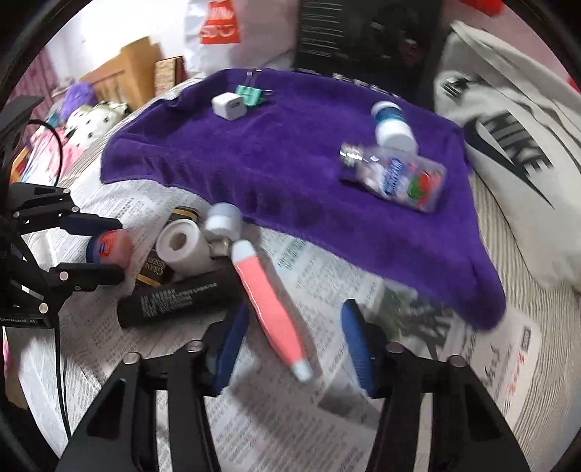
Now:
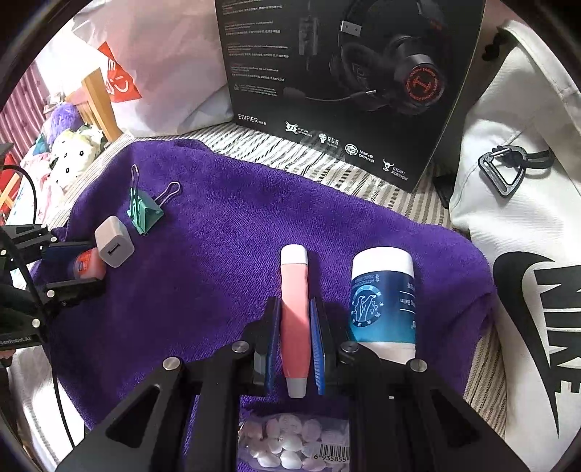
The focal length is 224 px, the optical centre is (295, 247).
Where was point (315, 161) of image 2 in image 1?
hidden
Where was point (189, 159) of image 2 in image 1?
[283, 75]
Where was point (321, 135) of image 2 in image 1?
[357, 81]
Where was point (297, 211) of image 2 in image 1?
[355, 99]
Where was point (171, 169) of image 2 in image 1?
[267, 82]
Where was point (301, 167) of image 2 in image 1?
hidden
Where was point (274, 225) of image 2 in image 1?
[341, 107]
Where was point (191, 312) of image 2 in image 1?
[301, 131]
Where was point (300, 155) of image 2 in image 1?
hidden
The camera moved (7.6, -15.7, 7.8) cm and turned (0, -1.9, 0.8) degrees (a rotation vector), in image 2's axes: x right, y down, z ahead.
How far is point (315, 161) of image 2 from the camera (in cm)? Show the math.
In image 1: hidden, so can't triangulate
Depth by eye ≈ 19.4 cm
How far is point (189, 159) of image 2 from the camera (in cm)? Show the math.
In image 1: (283, 75)
Lens distortion: too large to triangulate
Depth by eye ≈ 15.4 cm
